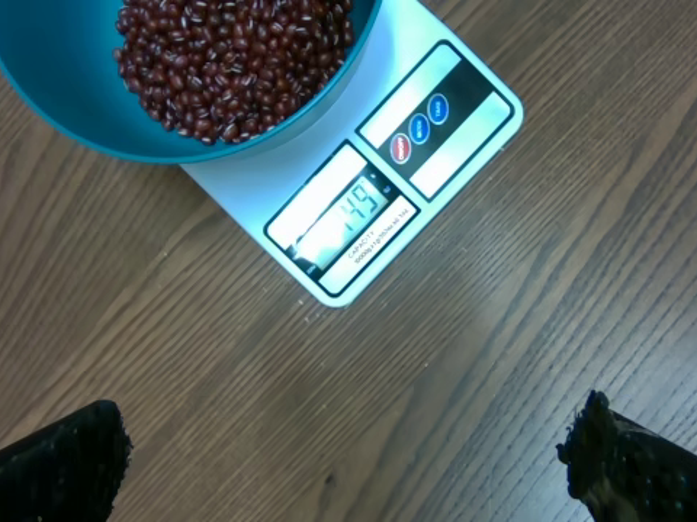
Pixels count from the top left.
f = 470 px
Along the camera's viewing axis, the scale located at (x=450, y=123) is 25.0 cm out.
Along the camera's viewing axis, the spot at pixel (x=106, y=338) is 28.9 cm out.
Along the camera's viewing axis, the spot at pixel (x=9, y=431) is 29.5 cm out.
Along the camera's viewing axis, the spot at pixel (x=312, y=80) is 22.6 cm out.
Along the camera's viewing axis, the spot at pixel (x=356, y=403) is 27.0 cm out.
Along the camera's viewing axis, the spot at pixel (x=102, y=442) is 8.8 cm out.
